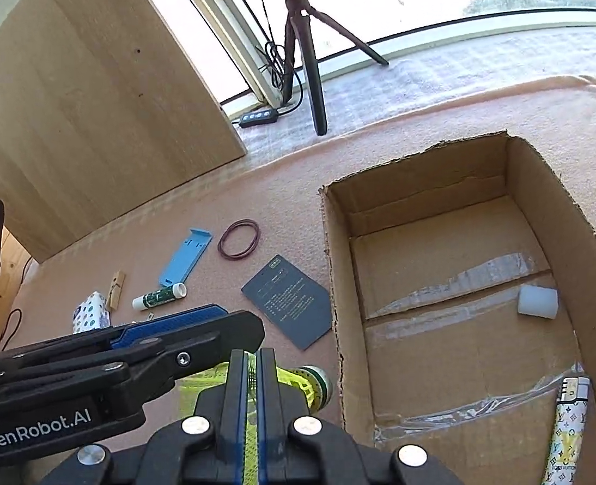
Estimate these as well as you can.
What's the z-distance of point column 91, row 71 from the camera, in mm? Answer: 367 mm
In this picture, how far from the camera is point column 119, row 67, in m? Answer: 0.369 m
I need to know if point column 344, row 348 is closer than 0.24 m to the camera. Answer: yes
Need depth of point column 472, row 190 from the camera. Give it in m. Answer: 0.255 m
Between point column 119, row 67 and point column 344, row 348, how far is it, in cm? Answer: 44.3 cm
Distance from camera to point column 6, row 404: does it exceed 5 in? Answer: no
